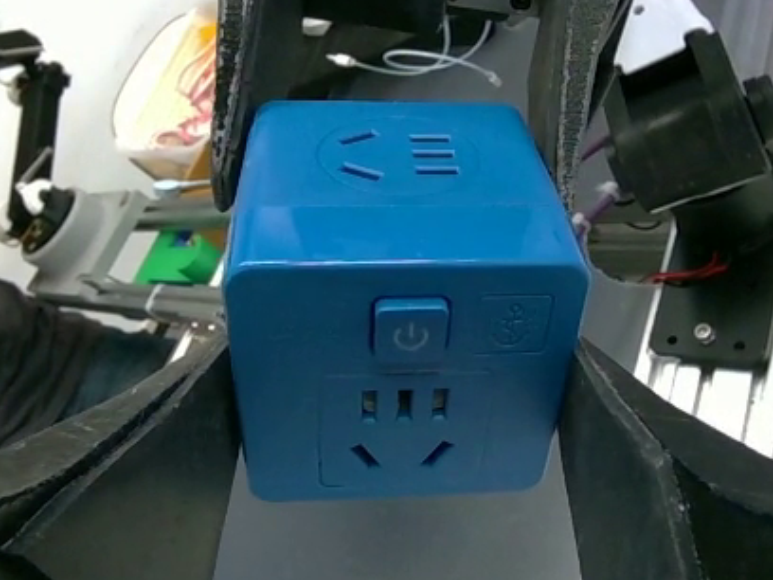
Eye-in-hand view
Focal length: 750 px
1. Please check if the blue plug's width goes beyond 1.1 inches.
Yes
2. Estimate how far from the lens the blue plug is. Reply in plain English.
The depth of the blue plug is 4.6 inches.
